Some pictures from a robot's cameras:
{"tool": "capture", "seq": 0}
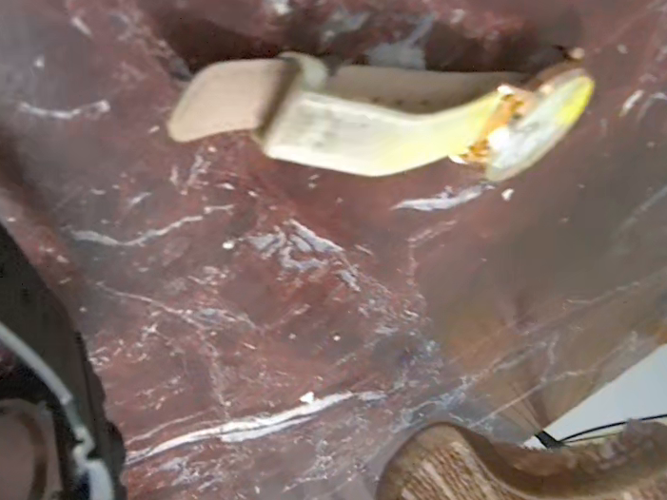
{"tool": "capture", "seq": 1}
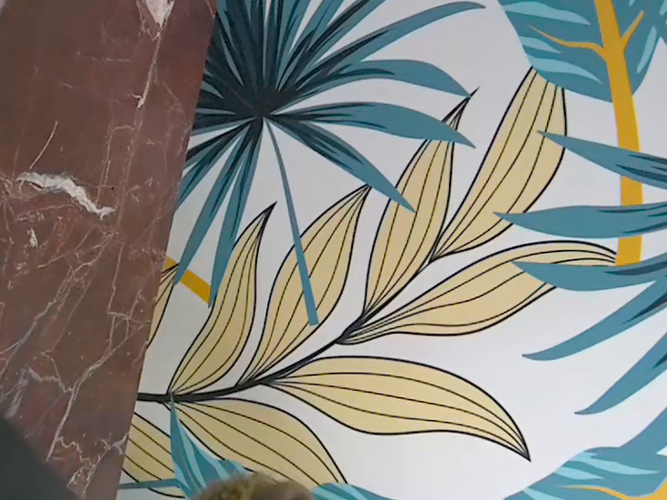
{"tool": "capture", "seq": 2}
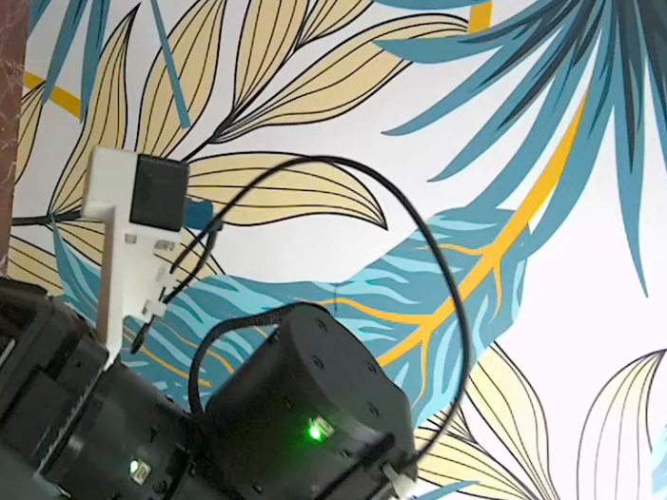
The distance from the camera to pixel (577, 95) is 58 centimetres.
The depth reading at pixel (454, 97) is 58 centimetres.
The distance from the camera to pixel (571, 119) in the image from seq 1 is 60 centimetres.
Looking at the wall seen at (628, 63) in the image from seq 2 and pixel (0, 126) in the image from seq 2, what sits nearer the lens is pixel (0, 126) in the image from seq 2.
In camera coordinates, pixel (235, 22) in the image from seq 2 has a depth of 56 centimetres.
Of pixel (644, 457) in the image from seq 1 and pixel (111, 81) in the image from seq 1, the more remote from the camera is pixel (644, 457) in the image from seq 1.
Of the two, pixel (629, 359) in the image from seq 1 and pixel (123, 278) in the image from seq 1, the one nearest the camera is pixel (123, 278) in the image from seq 1.
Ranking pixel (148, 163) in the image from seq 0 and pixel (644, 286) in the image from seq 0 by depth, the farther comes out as pixel (644, 286) in the image from seq 0.
